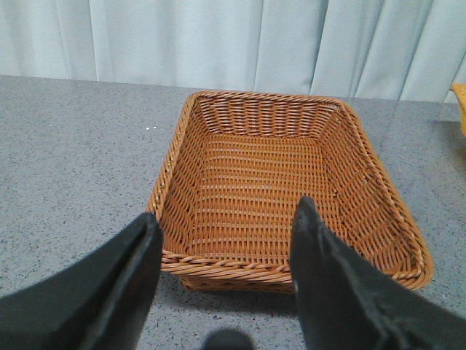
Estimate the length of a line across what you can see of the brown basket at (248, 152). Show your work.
Physical span ≈ 24.3 cm
Edges: (153, 192), (396, 192)
Apparent span = 396 - 153 = 243 px
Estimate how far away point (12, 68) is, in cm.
70.6
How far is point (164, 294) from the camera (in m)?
0.324
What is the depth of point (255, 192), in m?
0.438
